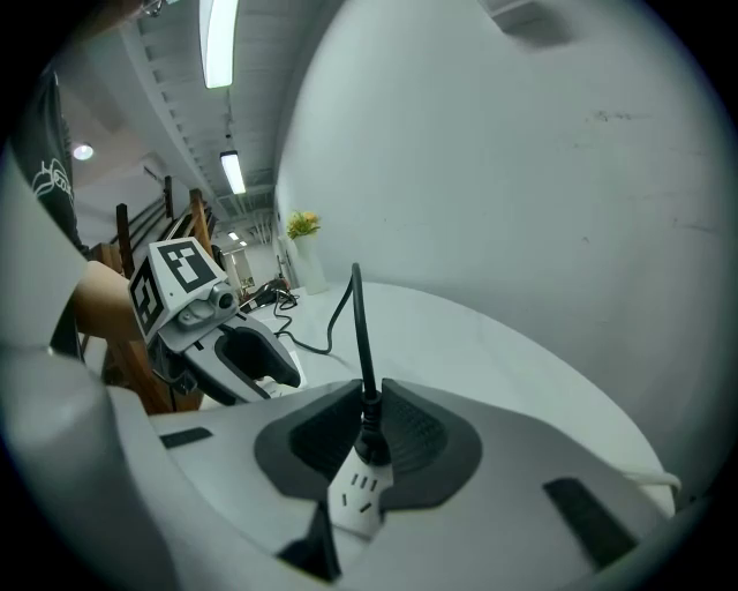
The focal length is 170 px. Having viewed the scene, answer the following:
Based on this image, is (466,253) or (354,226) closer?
(466,253)

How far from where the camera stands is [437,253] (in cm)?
41.8

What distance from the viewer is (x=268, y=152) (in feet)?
6.805

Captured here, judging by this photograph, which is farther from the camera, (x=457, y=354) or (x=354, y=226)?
(x=354, y=226)

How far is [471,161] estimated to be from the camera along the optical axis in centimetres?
26.7

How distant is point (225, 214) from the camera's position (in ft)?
10.511

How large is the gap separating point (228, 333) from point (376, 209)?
0.568m

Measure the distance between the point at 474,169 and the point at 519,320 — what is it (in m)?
0.311

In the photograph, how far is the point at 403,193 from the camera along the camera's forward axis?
452 millimetres

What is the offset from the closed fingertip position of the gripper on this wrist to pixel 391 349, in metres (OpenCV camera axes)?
(0.041, 0.032, 0.153)

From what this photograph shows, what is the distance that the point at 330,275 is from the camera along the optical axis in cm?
124.0

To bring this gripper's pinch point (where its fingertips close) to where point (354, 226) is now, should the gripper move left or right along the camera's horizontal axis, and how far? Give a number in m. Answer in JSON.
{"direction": "left", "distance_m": 0.058}

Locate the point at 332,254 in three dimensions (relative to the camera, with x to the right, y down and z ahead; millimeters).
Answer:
(-233, -251, 1079)

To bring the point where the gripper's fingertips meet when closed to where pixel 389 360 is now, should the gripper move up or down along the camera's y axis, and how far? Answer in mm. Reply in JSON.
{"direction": "down", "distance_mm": 40}

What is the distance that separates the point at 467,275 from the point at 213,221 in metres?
4.698

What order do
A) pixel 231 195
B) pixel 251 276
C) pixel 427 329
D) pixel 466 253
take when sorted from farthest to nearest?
pixel 251 276
pixel 231 195
pixel 466 253
pixel 427 329

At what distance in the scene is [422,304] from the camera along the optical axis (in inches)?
15.12

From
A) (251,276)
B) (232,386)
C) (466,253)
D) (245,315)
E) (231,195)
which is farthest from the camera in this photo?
(251,276)

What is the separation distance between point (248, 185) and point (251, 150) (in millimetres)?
1068

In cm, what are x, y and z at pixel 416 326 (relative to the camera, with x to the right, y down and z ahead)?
(8.5, 5.8, 30.4)

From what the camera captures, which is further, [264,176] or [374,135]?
[264,176]

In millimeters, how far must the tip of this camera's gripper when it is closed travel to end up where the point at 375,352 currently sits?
158

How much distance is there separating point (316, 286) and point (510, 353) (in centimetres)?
68.5

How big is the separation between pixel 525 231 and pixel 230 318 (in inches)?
18.03

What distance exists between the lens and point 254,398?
0.395 feet

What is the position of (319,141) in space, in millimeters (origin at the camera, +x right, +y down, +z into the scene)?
(-283, -875, 789)

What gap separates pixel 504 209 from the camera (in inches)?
9.91
